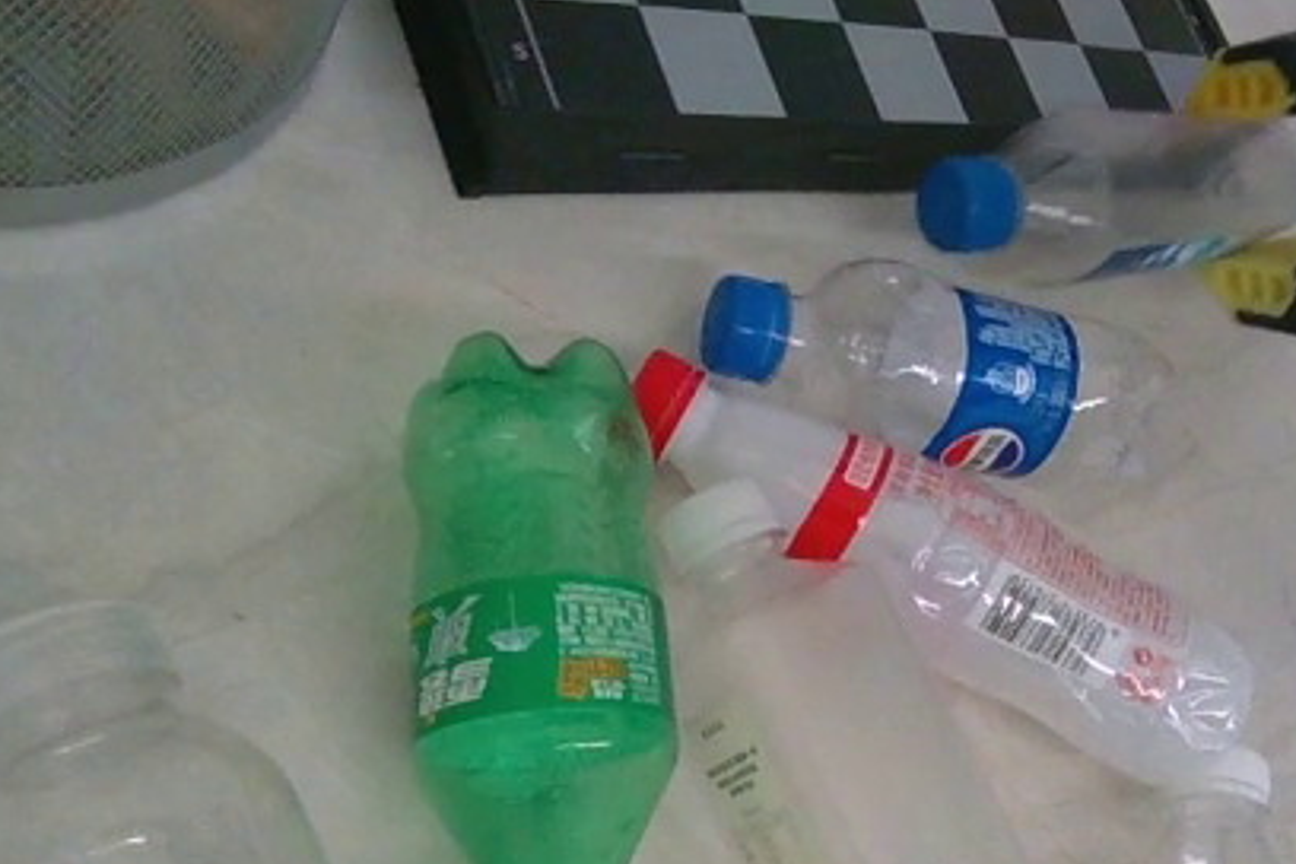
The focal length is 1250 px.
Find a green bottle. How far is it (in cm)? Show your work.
Location: (547, 725)
Edges: (416, 680), (667, 668)
Size in pixels = √((667 - 416)² + (680 - 668)²) = 251 px
Actual size ≈ 5.6 cm
Depth = focal length · actual size / size in pixels = 1250 · 5.6 / 251 = 27.9 cm
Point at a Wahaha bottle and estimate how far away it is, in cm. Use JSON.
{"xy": [144, 862], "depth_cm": 22.3}
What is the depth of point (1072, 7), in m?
0.496
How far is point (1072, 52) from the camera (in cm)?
48.4
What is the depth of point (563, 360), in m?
0.308
